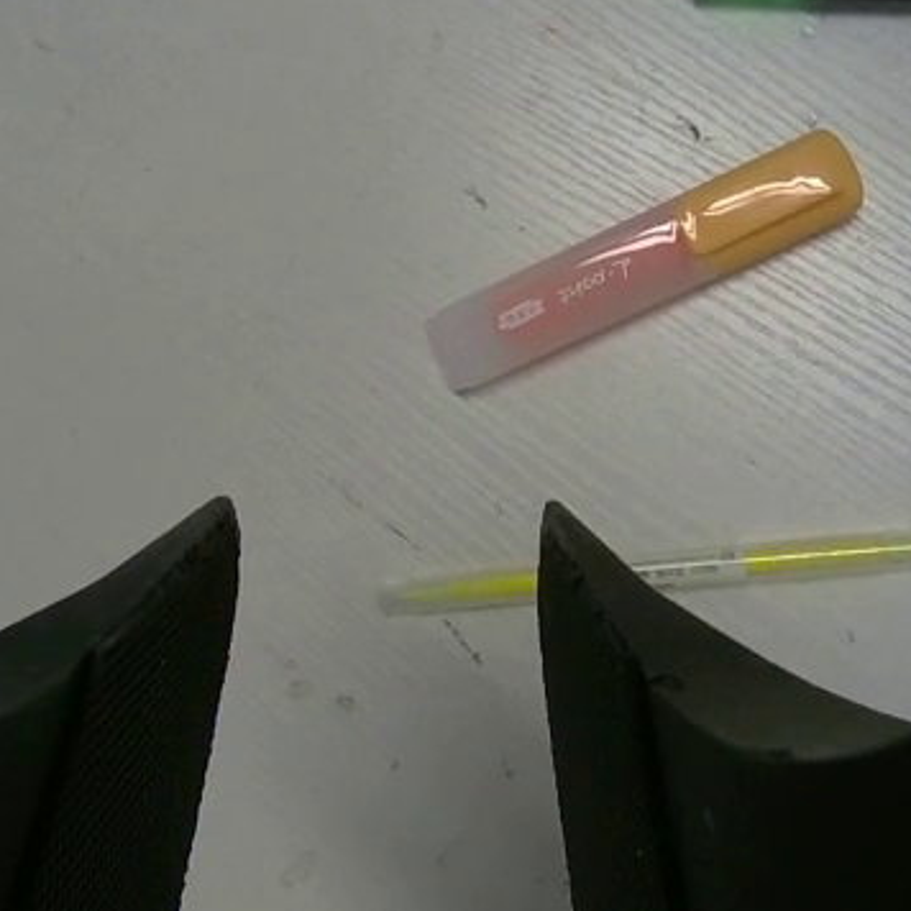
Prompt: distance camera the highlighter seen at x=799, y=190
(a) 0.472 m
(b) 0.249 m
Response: (b)

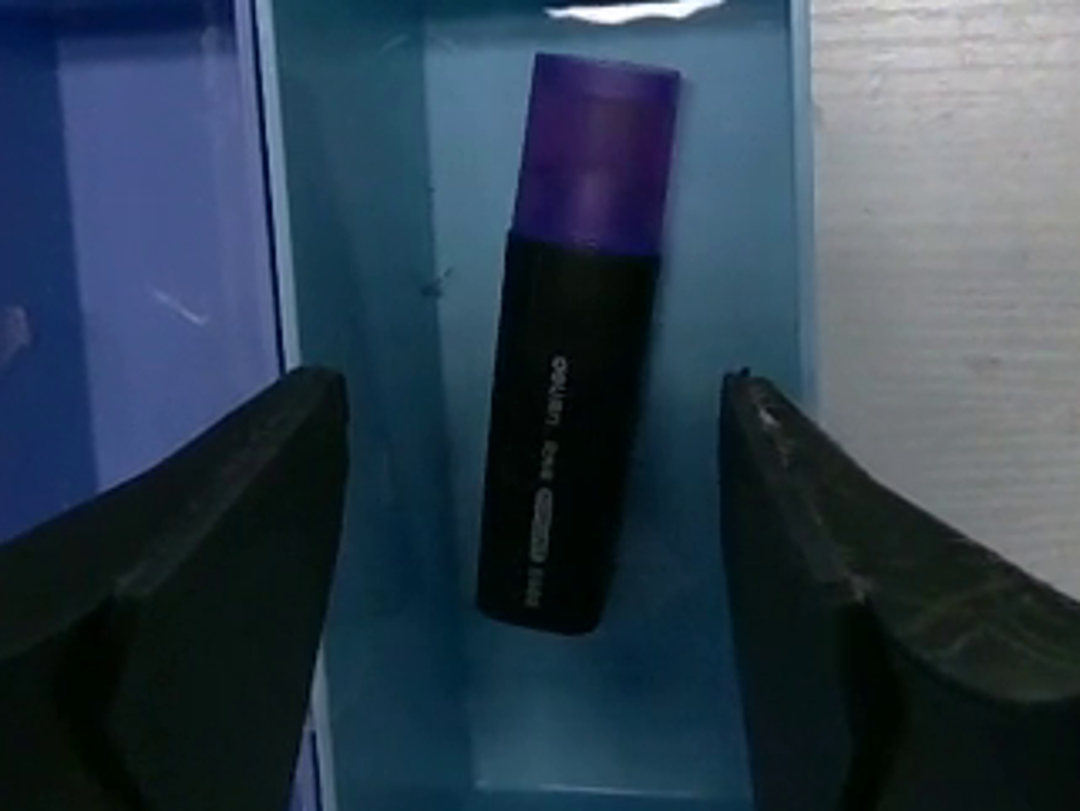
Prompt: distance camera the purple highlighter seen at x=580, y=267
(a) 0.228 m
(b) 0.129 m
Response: (a)

